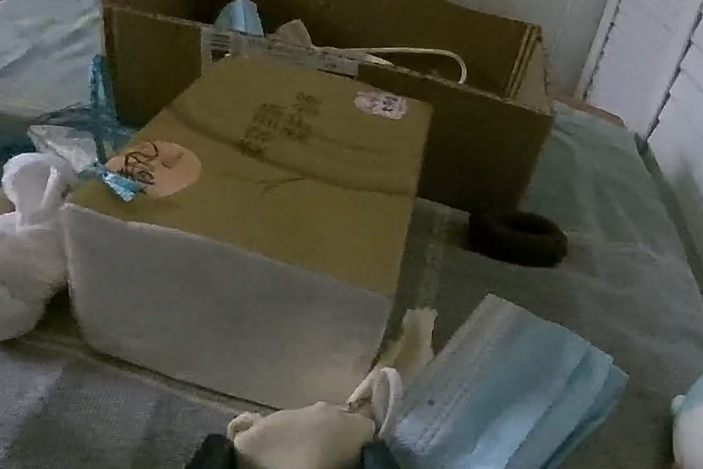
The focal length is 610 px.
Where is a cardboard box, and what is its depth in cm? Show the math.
Pixel: (252, 284)
Opposite edges: (86, 182), (399, 266)
Size in the image = √((399 - 86)² + (266 - 182)²) = 324 px
Physical size ≈ 9.1 cm
Distance = focal length × physical size / size in the image = 610 × 9.1 / 324 = 17.1 cm
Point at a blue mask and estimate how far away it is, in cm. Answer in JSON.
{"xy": [516, 387], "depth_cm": 17.6}
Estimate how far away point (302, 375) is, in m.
0.176
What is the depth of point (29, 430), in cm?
17.2
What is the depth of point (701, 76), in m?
0.354
